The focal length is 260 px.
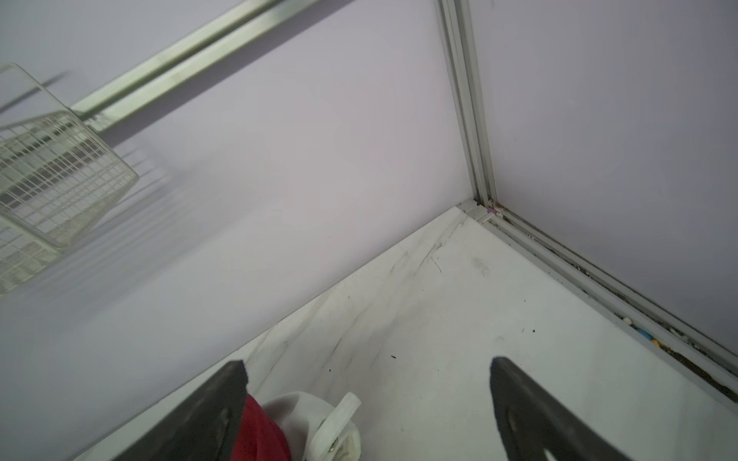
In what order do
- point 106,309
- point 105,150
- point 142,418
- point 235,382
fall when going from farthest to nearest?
1. point 142,418
2. point 106,309
3. point 105,150
4. point 235,382

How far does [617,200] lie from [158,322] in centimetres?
68.3

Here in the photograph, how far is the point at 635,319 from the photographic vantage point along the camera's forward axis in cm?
29.2

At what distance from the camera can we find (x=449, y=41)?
37.6 cm

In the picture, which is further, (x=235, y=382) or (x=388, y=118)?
(x=388, y=118)

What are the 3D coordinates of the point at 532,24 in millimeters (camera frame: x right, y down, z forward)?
(183, -203, 281)

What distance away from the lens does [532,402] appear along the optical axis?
7.2 centimetres

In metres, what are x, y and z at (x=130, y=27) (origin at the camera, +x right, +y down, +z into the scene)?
(-0.240, -0.189, 0.264)

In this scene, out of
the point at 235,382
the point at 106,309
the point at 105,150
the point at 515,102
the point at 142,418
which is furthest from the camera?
the point at 142,418

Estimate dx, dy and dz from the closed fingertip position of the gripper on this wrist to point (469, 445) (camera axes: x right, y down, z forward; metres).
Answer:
(0.108, 0.162, 0.172)

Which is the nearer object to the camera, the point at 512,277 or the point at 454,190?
the point at 512,277

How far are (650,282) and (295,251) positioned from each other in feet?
1.603

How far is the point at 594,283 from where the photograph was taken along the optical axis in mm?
343

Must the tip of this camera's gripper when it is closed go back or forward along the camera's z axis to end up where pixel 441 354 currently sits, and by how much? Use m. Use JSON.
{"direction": "forward", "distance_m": 0.244}

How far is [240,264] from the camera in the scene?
0.439m

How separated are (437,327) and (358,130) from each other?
29.5cm

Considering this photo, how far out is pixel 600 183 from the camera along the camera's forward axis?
302mm

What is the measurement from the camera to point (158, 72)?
0.918 ft

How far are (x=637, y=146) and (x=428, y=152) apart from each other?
10.23 inches

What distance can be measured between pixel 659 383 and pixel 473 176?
356 millimetres

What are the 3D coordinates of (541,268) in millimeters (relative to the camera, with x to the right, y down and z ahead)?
(250, 58, 363)

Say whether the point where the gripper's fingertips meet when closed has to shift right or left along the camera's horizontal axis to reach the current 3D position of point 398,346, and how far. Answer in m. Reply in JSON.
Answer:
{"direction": "right", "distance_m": 0.048}

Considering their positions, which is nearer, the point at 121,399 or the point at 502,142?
the point at 502,142

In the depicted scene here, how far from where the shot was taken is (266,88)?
0.334m

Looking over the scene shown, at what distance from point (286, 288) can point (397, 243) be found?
0.232 metres

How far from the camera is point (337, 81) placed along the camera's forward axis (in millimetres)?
356

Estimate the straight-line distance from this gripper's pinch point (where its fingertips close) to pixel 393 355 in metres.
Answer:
0.298
